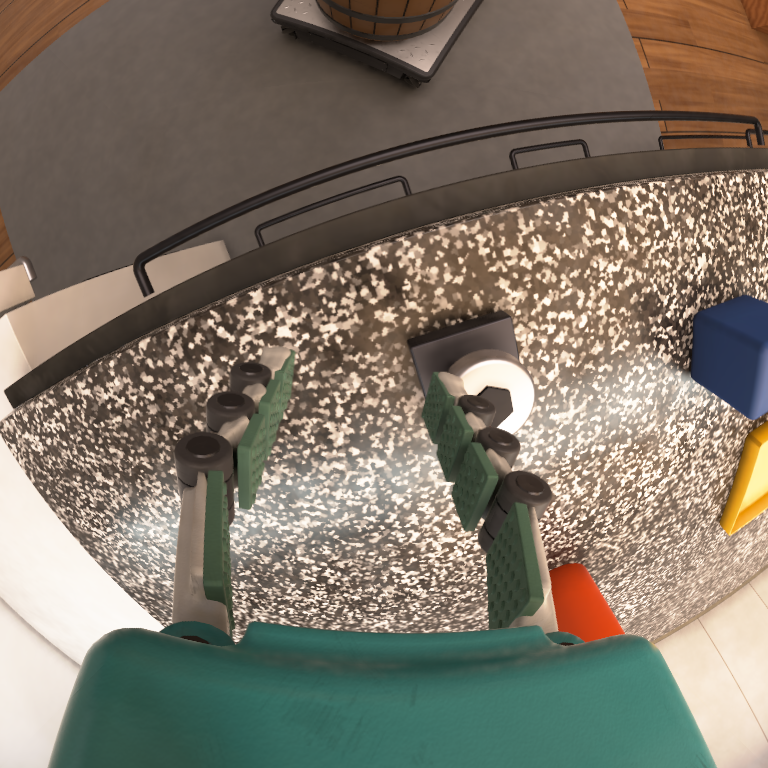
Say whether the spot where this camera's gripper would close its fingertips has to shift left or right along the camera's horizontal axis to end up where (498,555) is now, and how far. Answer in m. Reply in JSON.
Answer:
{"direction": "right", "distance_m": 0.038}

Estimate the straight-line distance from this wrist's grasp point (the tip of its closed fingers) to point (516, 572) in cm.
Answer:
9.0

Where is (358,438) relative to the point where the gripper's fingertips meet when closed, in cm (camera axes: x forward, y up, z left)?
(13.9, -3.3, 1.1)

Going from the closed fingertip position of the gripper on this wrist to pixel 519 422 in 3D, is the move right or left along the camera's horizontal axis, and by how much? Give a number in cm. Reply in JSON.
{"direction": "right", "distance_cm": 9.1}

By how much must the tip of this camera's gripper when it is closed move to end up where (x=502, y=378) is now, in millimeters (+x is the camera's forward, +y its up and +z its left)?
(64, 11, -76)

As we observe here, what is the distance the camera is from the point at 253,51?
2.636ft

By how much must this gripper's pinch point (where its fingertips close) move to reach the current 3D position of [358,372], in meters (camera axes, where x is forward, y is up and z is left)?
(0.117, 0.016, 0.009)

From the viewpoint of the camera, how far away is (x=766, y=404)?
20.3 cm

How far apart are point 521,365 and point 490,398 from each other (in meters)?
0.026

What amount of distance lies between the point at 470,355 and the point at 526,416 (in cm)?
5.2

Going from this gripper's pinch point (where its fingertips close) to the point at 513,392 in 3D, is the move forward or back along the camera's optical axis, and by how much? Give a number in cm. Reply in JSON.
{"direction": "forward", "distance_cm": 6.8}

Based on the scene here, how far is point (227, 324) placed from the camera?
244 millimetres

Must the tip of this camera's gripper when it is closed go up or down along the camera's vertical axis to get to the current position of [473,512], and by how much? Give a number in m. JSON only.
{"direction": "down", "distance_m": 0.030}

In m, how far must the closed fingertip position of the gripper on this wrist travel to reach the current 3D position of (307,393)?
0.129

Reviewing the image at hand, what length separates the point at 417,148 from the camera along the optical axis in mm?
322

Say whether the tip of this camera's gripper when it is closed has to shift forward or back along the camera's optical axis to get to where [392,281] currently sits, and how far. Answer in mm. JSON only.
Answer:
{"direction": "forward", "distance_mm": 92}

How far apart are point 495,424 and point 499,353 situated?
42 millimetres

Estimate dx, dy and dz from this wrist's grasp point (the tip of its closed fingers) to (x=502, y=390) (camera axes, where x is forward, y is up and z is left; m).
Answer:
(0.063, 0.004, -0.075)

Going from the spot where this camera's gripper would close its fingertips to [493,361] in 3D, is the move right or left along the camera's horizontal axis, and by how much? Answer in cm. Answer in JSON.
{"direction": "right", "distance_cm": 6.9}

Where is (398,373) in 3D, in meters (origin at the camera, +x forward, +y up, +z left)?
(0.268, 0.007, -0.010)
